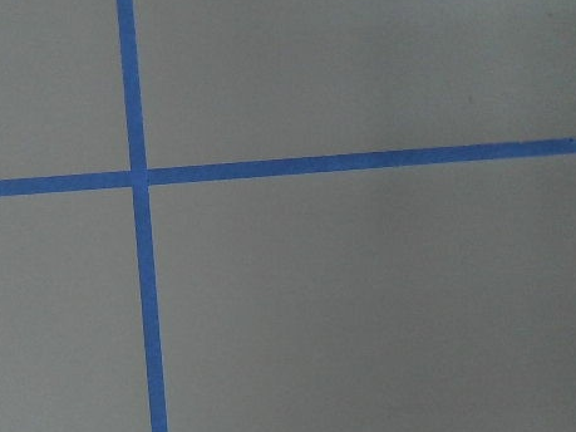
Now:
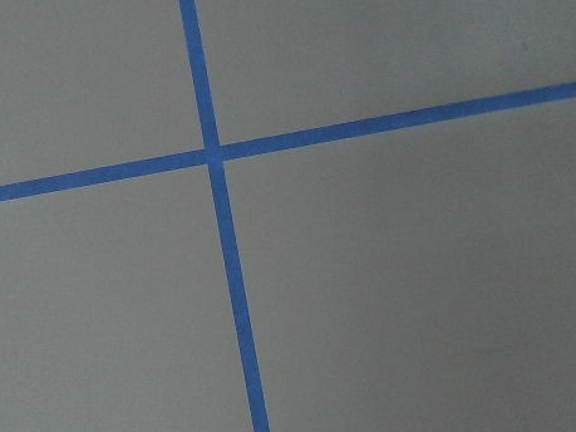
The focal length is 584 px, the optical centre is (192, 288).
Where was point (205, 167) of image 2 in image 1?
[129, 189]
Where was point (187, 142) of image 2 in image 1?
[112, 163]
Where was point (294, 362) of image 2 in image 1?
[203, 402]
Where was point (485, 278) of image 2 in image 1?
[406, 332]
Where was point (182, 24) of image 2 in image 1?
[118, 35]
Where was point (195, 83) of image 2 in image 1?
[125, 99]
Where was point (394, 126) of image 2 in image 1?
[329, 166]
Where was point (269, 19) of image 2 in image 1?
[209, 40]
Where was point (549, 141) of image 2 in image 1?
[485, 198]
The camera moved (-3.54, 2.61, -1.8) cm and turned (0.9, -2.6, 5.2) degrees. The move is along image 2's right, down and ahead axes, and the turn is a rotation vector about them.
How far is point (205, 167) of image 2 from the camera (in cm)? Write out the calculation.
Same point in image 1: (129, 189)
Lens distortion: small
Corrected for the turn = (129, 189) rotated by (-0.9, 2.6, -5.2) degrees = (148, 204)
Disparity in x = 148 - 205 = -57 px
Pixels from centre = 148 - 192 = -44 px
Depth = (focal length · move right - pixels from centre · move ahead) / disparity = (584 · (-3.54) - (-44) · (-1.8)) / (-57) = (-2067.36 - 79.2) / (-57) = -2146.56 / (-57) = 37.7 cm
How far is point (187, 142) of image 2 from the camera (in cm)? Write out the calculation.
Same point in image 1: (112, 163)
Lens distortion: small
Corrected for the turn = (112, 163) rotated by (-0.9, 2.6, -5.2) degrees = (129, 180)
Disparity in x = 129 - 187 = -58 px
Pixels from centre = 129 - 192 = -63 px
Depth = (focal length · move right - pixels from centre · move ahead) / disparity = (584 · (-3.54) - (-63) · (-1.8)) / (-58) = (-2067.36 - 113.4) / (-58) = -2180.76 / (-58) = 37.6 cm
